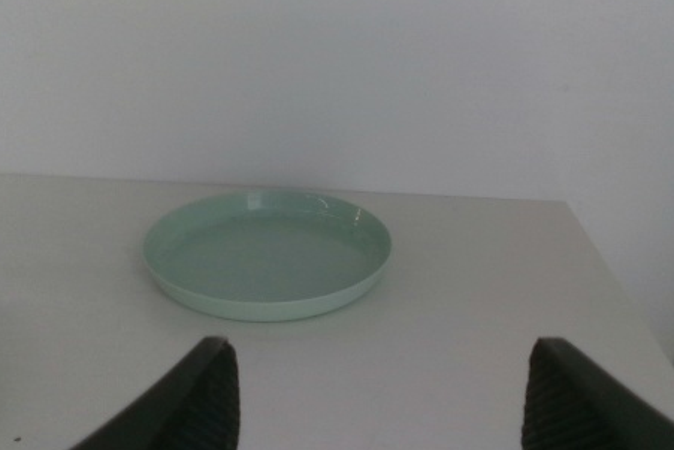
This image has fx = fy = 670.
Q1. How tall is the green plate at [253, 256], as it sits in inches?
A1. 0.7 in

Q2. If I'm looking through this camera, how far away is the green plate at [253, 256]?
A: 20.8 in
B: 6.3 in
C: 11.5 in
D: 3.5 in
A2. A

